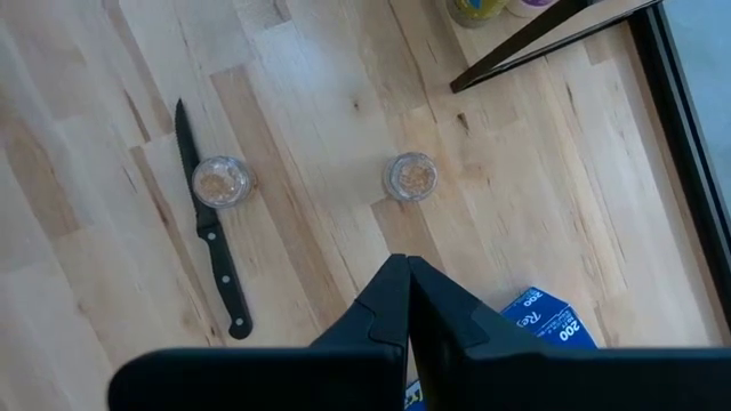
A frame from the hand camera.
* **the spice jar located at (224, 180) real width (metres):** 0.041
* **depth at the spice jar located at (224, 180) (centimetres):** 27.0
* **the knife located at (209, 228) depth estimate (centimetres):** 31.9
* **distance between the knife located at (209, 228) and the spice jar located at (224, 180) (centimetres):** 7.0
